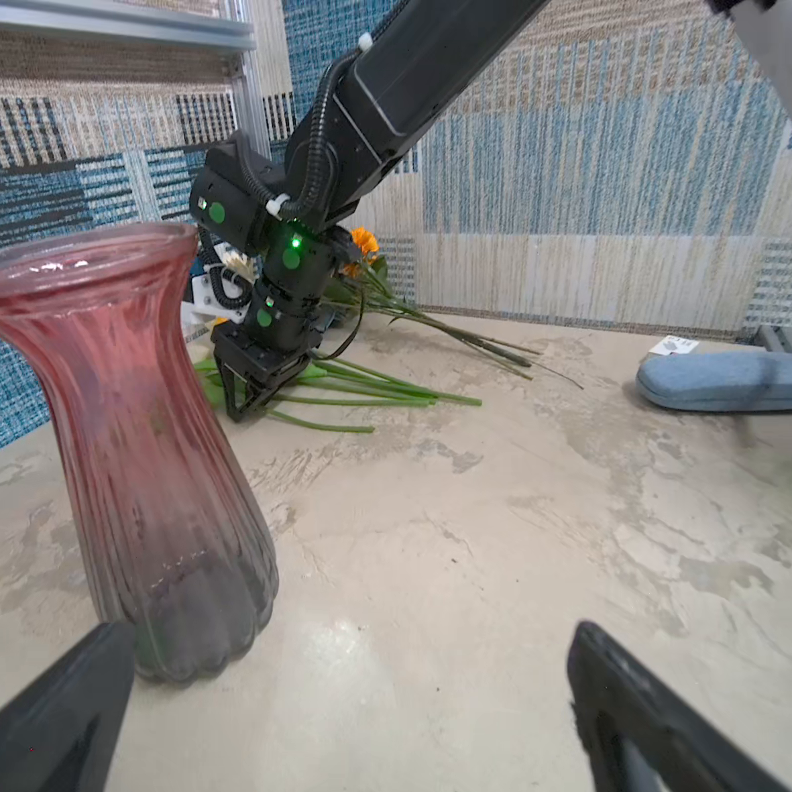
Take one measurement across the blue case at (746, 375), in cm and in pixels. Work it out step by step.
True size ~ 5.5 cm
Endpoints: (746, 351), (746, 412)
Apparent size = 412 - 351 = 61 px
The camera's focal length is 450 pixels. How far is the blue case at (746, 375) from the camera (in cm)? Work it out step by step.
Depth = focal length * true size / apparent size = 450 * 5.5 / 61 = 40.6 cm
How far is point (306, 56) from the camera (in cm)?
68.1
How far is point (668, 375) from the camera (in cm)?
41.7
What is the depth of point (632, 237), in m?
0.573
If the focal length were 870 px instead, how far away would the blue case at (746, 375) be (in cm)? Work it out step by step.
Depth = focal length * true size / apparent size = 870 * 5.5 / 61 = 78.4 cm
